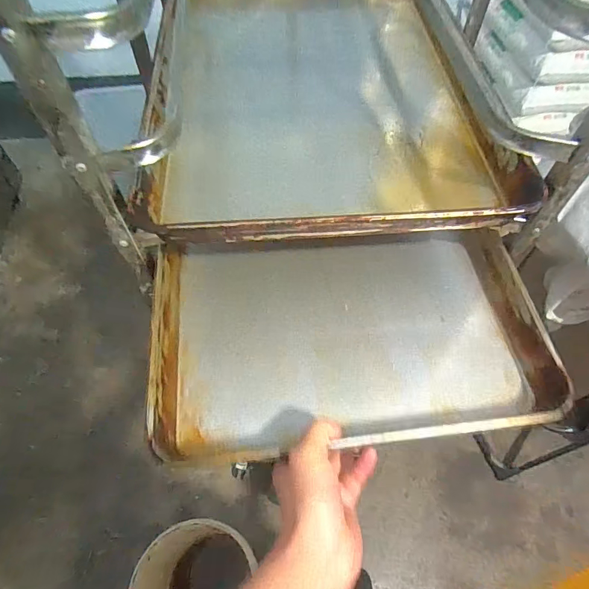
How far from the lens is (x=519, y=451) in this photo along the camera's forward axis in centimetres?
150.5

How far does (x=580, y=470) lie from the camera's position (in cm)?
143.7

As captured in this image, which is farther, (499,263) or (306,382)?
(499,263)

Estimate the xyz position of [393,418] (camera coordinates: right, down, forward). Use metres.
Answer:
(0.102, 0.128, 0.413)

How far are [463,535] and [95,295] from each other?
1.823 meters

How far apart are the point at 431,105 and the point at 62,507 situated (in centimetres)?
179.9

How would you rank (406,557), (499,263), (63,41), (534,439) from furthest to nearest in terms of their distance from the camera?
1. (534,439)
2. (406,557)
3. (499,263)
4. (63,41)

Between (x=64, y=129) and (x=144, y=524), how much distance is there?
1.613 m

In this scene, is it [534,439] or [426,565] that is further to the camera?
[534,439]

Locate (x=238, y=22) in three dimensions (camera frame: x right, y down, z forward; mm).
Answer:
(-88, -434, 677)

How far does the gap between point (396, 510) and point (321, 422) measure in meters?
1.227

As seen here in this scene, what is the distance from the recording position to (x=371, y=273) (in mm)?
516

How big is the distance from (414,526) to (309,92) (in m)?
1.372

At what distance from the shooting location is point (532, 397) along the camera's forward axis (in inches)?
16.43

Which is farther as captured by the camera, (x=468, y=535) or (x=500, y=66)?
(x=500, y=66)

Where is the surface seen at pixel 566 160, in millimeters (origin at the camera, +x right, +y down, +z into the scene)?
(248, -122, 370)

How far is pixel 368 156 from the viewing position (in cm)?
49.6

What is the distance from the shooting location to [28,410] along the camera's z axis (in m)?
1.741

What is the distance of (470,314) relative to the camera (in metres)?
0.487

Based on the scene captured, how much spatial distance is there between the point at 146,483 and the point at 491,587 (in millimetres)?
1293

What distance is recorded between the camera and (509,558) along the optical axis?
4.414ft

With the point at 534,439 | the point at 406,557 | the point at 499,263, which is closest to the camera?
the point at 499,263

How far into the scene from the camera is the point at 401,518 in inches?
53.08
